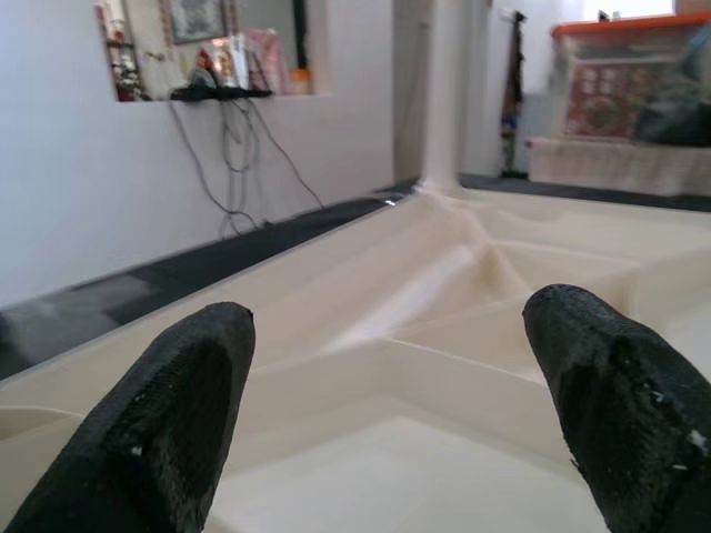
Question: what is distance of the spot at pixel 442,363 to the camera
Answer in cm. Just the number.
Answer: 20.0

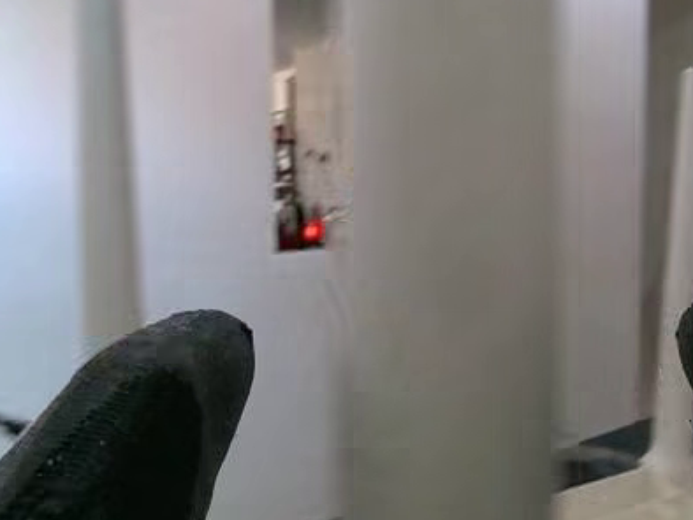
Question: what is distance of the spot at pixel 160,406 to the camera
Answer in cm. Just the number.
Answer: 7.5

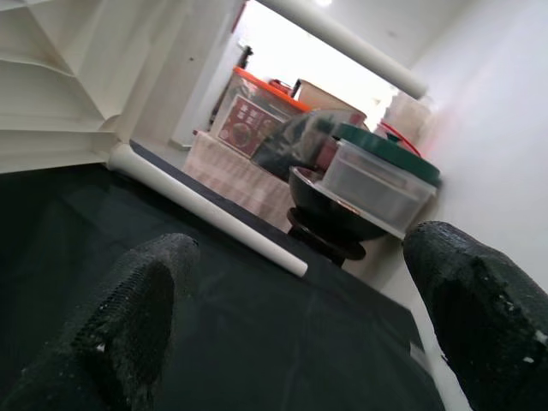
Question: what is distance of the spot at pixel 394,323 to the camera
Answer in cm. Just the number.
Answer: 57.9

